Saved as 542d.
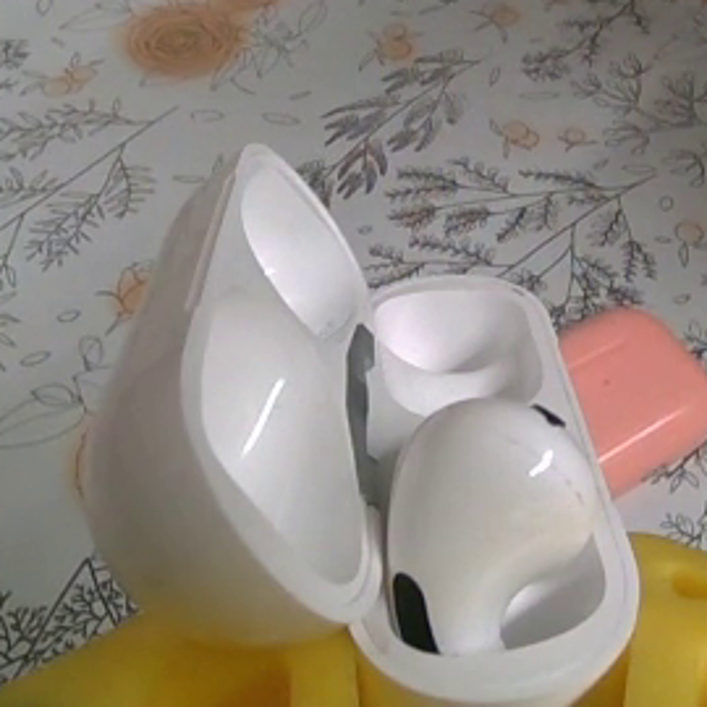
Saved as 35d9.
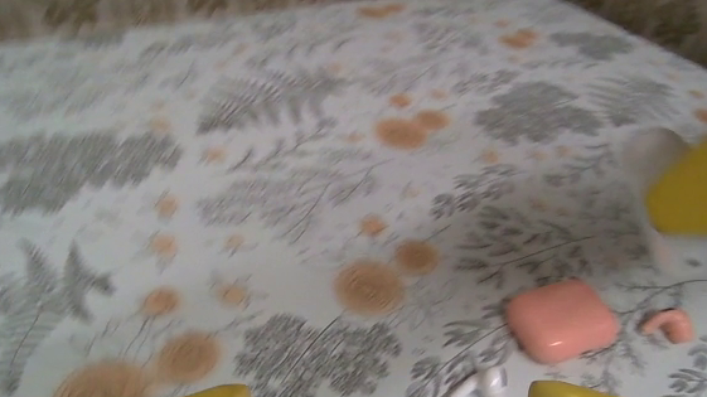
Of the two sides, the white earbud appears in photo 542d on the right.
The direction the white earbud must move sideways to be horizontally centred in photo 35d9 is left.
